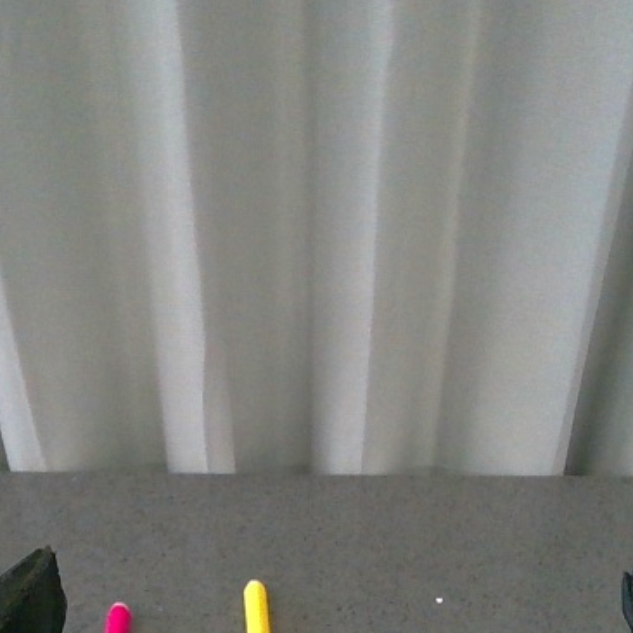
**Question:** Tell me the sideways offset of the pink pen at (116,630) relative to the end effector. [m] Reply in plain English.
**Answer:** The arm's lateral step to align the jaws with the pink pen is 0.117 m left.

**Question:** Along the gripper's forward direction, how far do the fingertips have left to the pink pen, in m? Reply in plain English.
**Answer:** Measured along the approach axis, the fingertips are short of the pink pen by 0.252 m.

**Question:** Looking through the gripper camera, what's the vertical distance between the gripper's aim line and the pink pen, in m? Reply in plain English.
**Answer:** To bring the jaws onto the pink pen vertically in the wrist view, the gripper should travel 0.285 m down.

